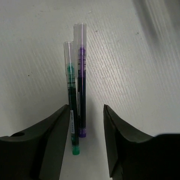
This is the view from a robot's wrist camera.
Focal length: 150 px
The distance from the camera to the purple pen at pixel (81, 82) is 7.2 inches.
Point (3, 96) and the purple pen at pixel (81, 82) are 3.9 inches apart.
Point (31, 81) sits 7.3 inches from the camera.
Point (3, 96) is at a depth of 7.2 inches.
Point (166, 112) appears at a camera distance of 7.8 inches.
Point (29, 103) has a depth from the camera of 7.3 inches.
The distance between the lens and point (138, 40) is 7.5 inches.
